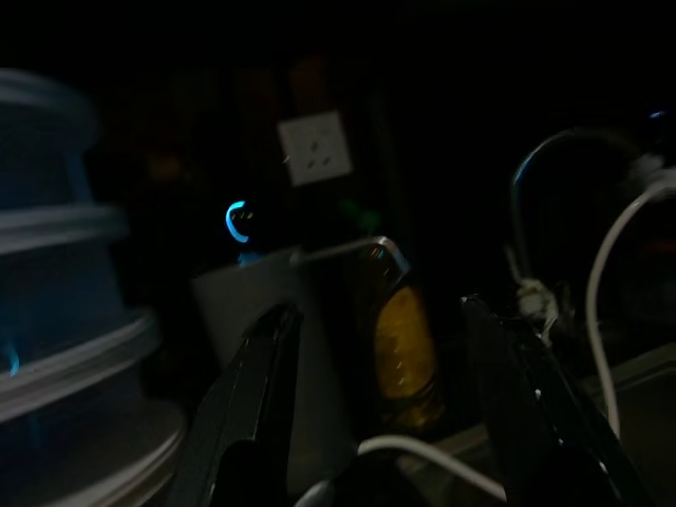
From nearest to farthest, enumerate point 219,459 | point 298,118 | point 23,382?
point 219,459 → point 23,382 → point 298,118

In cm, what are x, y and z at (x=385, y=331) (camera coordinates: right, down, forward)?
(5.1, 8.9, 50.2)

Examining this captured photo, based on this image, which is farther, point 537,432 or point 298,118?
point 298,118

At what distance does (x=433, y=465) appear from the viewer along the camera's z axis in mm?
452

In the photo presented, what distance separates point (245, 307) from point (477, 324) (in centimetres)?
33.2

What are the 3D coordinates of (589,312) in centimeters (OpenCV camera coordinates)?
(31.6, 7.2, 53.9)

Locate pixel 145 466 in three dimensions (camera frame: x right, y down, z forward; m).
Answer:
(-0.142, 0.153, 0.308)

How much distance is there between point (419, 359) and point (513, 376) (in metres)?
0.444

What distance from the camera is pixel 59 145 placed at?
407mm

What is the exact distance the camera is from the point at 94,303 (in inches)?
16.94

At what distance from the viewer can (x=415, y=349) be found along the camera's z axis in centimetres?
50.4

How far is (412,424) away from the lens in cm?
50.4

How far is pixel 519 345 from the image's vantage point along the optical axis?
0.263 feet

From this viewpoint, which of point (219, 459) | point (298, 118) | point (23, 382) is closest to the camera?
point (219, 459)

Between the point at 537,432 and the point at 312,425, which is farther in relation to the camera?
the point at 312,425

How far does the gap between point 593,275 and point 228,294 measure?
1.434ft

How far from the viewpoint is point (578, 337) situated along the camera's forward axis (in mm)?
560

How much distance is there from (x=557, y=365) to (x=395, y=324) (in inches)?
16.92

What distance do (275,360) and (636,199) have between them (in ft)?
1.989

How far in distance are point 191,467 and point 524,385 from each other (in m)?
0.056

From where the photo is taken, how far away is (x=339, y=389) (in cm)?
43.1

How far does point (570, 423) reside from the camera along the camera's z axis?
6.6 centimetres

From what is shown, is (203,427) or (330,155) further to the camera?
(330,155)
